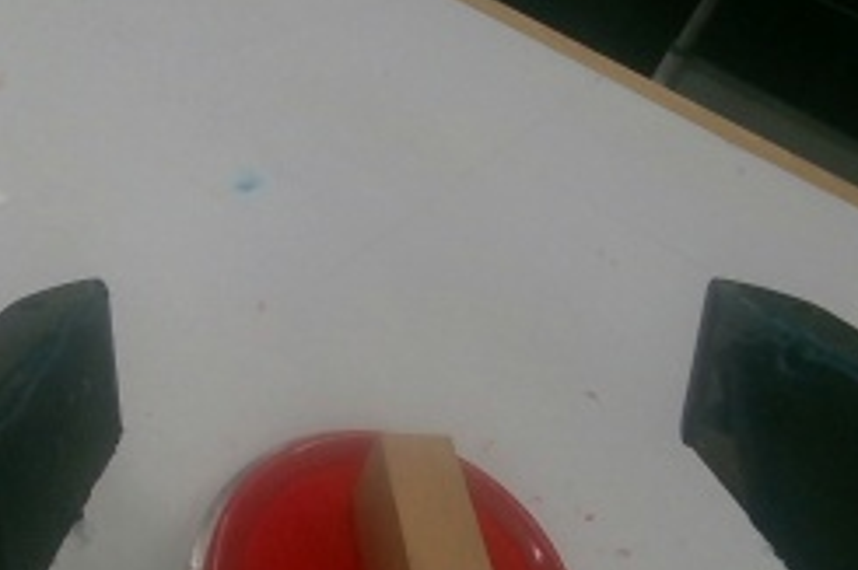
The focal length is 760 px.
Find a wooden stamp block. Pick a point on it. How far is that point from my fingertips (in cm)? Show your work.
Where the fingertips would meet: pixel (402, 344), depth ≈ 11.2 cm
Wooden stamp block: pixel (425, 543), depth ≈ 13.0 cm
Forward = object depth - fingertip depth = 13.0 - 11.2 = 1.8 cm
Right of the fingertips ≈ 0.5 cm
Down from the fingertips ≈ 3.5 cm
Straight-line distance = √(forward² + right² + down²) = √(1.8² + 0.5² + 3.5²) = 4.0 cm
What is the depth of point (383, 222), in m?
0.27
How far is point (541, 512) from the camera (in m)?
0.19
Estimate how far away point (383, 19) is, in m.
0.41
